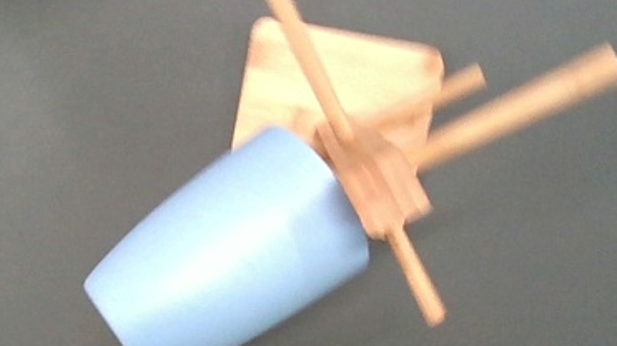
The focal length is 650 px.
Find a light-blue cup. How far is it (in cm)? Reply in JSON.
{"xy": [260, 235], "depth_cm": 25.9}
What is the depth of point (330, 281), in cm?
27.5
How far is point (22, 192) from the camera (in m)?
0.60
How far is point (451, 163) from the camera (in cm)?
55.3
